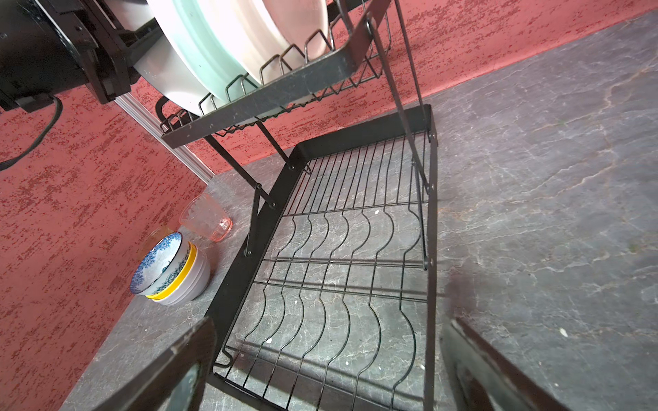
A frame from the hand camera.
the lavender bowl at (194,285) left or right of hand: Left.
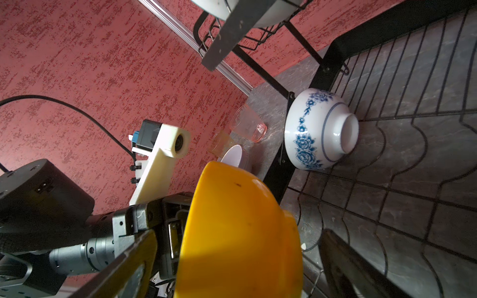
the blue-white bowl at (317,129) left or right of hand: Right.
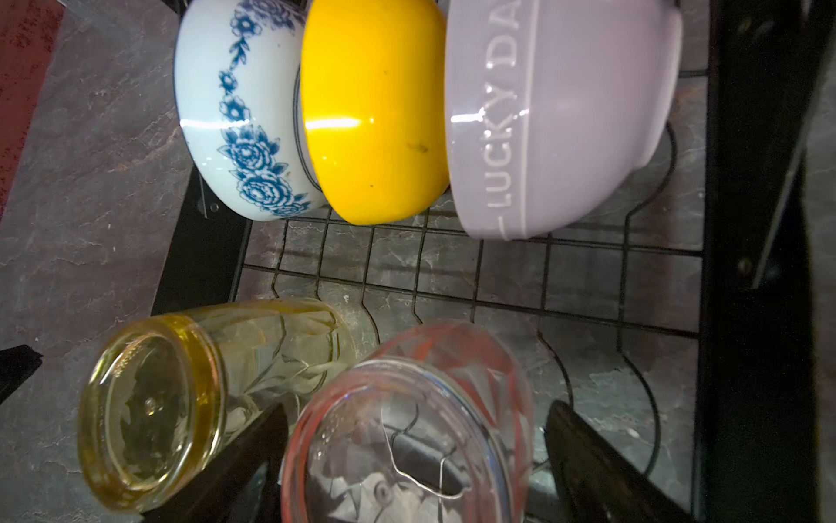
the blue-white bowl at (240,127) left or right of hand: Left.
